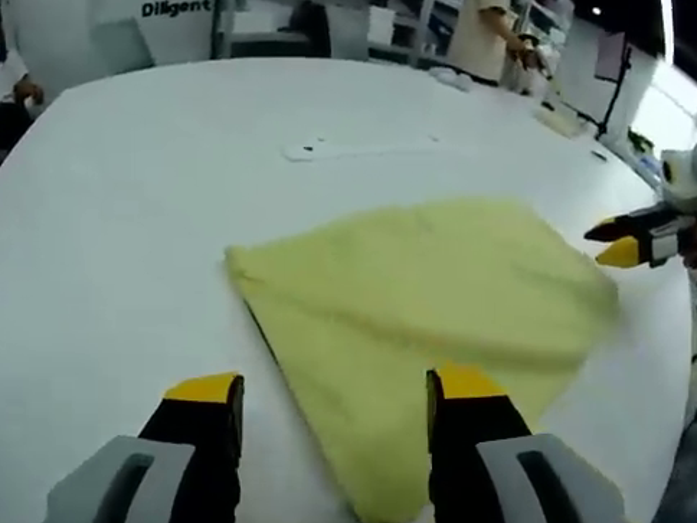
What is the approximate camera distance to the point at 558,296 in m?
0.260

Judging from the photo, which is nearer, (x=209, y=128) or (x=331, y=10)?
(x=209, y=128)

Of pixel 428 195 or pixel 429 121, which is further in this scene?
pixel 429 121

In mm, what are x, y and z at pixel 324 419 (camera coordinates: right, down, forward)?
(-12, 86, 149)

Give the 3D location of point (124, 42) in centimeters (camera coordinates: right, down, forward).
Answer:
(-122.1, -117.4, 99.5)

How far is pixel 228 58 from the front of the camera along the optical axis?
144.1cm

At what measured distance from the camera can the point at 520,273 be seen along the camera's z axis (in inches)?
10.53

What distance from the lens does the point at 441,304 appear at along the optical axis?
22.2 centimetres

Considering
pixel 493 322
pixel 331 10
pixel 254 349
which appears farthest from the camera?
pixel 331 10

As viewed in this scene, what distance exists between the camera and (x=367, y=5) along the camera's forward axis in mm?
2094

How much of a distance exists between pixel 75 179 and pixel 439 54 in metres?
3.216

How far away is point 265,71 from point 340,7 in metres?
1.225

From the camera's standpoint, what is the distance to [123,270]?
0.185 m

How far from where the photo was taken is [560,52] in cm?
293.4

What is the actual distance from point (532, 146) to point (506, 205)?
429mm

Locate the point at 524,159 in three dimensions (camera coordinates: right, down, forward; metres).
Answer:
(0.365, -0.202, 0.527)

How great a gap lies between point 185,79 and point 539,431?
78.3 centimetres

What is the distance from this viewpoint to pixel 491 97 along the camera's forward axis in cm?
98.1

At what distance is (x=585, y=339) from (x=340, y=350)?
24.3cm

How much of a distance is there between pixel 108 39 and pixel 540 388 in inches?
77.74

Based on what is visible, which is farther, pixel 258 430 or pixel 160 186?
pixel 160 186

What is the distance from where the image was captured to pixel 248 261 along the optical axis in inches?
8.20

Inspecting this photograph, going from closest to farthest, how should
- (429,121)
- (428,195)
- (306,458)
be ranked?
(306,458) < (428,195) < (429,121)
